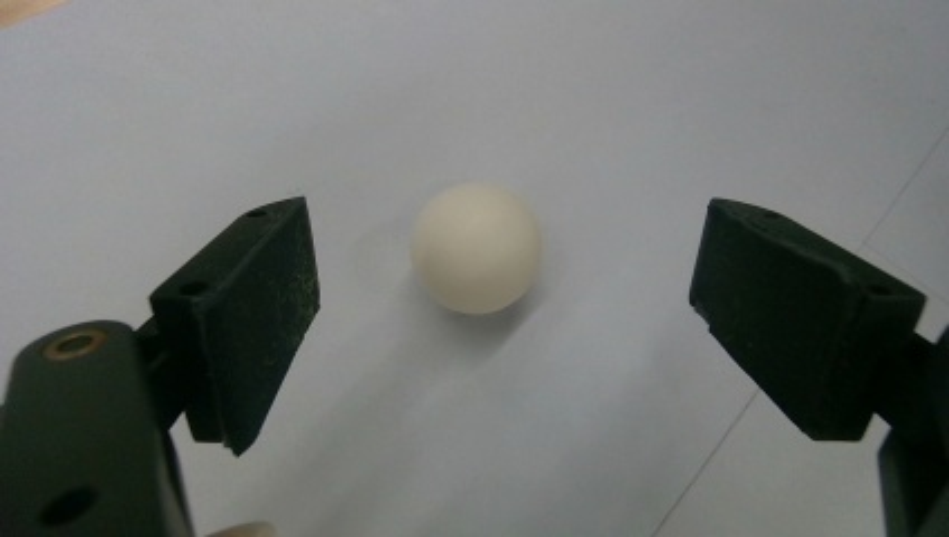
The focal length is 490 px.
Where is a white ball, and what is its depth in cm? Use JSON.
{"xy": [477, 249], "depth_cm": 13.3}
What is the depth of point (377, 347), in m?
0.153
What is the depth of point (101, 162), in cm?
17.3
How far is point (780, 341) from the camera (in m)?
0.081
